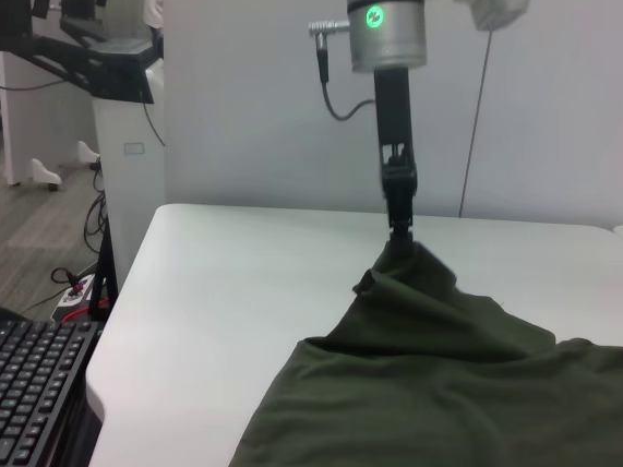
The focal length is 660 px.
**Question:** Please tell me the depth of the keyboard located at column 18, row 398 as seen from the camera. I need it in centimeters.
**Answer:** About 70.2 centimeters from the camera.

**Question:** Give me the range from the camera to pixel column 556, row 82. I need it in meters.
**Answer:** About 0.806 meters from the camera.

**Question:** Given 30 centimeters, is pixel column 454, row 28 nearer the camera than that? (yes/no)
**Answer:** No.

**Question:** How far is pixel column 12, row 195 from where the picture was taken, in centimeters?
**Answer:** Roughly 280.4 centimeters from the viewpoint.

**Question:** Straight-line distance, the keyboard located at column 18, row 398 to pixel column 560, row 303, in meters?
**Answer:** The distance is about 0.556 meters.

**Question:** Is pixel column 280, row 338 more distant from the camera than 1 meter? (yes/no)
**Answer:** No.

